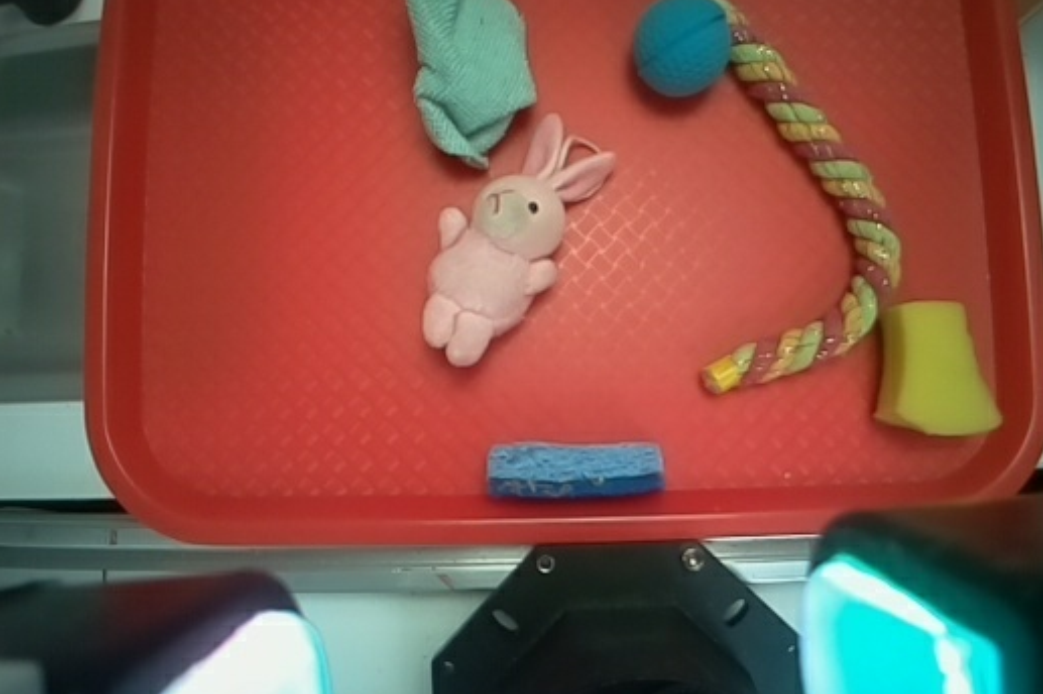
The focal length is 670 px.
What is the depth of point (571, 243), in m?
0.289
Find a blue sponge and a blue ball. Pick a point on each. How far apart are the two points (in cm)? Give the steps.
Blue sponge: pixel (575, 471), depth ≈ 26.0 cm
Blue ball: pixel (680, 43), depth ≈ 26.2 cm
Offset across the image ≈ 17.5 cm
Depth offset = 26.2 − 26.0 = 0.2 cm
Straight-line distance = √(offset across the image² + depth offset²) = √(17.5² + 0.2²) = 17.5 cm
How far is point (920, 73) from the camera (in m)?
0.301
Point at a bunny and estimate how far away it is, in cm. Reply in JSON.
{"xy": [497, 255], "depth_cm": 25.4}
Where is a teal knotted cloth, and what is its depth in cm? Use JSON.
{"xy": [469, 47], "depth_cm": 25.3}
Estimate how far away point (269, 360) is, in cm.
28.5
